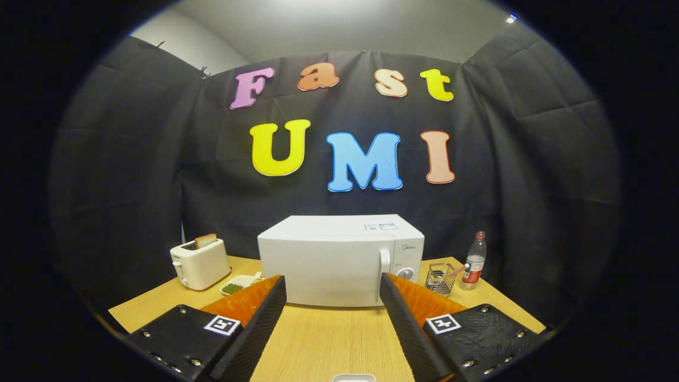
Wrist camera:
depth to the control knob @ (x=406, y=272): 398 millimetres
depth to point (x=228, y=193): 864 millimetres
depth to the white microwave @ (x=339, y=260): 410 millimetres
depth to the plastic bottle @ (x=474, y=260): 428 millimetres
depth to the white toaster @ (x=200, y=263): 465 millimetres
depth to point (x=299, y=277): 424 millimetres
